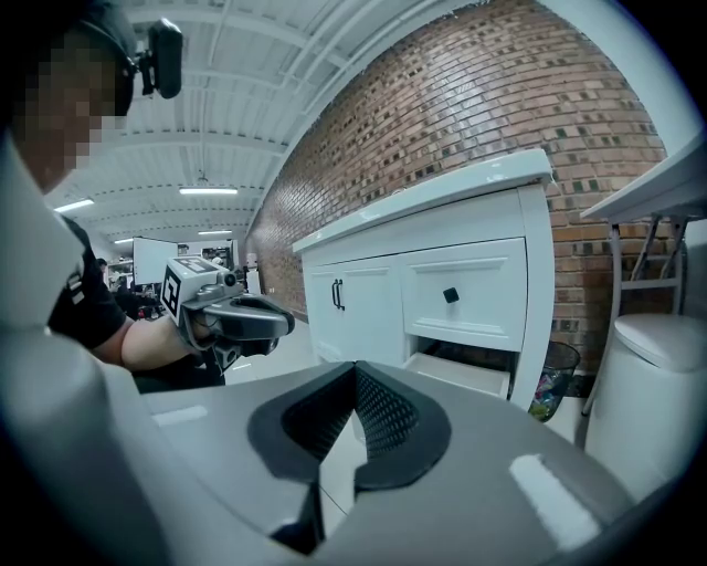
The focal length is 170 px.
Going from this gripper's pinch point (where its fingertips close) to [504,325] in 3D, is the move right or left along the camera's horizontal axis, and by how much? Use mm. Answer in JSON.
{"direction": "right", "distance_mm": 304}

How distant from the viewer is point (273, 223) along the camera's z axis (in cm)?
282.9

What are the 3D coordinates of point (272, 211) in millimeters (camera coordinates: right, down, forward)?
(-1580, -1322, 2852)

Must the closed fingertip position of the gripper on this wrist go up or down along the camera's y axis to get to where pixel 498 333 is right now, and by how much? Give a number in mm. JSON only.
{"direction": "down", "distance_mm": 53}

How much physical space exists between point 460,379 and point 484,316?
0.168 metres

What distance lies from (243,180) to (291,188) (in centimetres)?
197.2

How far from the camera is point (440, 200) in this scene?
0.313 meters

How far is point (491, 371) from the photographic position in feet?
1.010

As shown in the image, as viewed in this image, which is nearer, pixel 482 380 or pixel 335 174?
pixel 482 380

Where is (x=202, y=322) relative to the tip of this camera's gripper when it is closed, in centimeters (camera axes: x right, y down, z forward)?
(-17.7, -0.3, 5.0)

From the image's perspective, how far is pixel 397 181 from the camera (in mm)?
901

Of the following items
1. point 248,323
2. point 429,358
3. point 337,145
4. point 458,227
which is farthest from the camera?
point 337,145

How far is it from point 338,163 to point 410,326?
4.810 feet

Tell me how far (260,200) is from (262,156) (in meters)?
1.334

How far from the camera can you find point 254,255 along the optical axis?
3.930 meters

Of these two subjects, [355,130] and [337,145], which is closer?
[355,130]

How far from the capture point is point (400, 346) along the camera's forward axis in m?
0.471

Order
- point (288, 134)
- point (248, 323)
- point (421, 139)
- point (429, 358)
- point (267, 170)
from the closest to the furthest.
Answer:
point (248, 323)
point (429, 358)
point (421, 139)
point (288, 134)
point (267, 170)

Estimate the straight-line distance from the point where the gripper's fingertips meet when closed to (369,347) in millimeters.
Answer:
509

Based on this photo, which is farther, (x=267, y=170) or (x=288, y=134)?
(x=267, y=170)

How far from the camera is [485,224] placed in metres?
0.271

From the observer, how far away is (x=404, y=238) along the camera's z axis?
0.421m

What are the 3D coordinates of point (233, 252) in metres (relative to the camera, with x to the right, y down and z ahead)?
(-3.147, -0.739, 3.731)

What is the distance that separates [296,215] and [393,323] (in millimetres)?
2012

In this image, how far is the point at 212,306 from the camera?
0.530 feet

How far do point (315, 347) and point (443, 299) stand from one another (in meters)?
0.807

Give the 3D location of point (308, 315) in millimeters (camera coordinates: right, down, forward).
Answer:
(-271, 200, 939)
